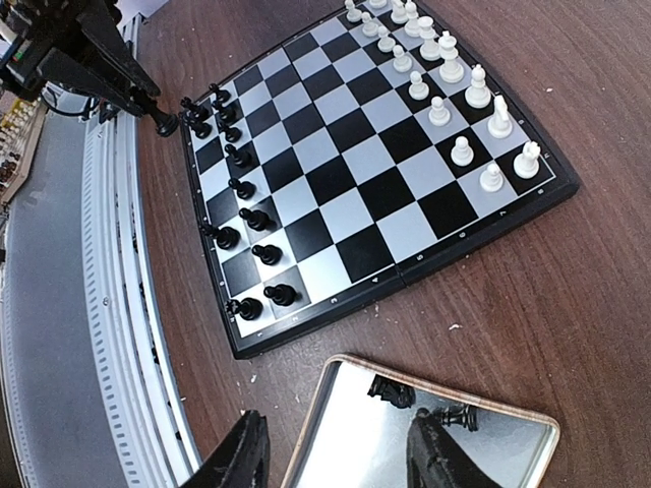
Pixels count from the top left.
aligned with the black pawn seen at (283, 295) within 2 centimeters? True or false? false
What vertical jog, in the gripper's own frame, puts the fingertips in line with the board seen at (364, 195)? Report lengths in centimetres. Roughly is fine. up: 2 centimeters
Exercise: find the lateral displacement from the fingertips to the board seen at (364, 195). Report lengths in centimetres. Roughly is fine. right: 2 centimeters
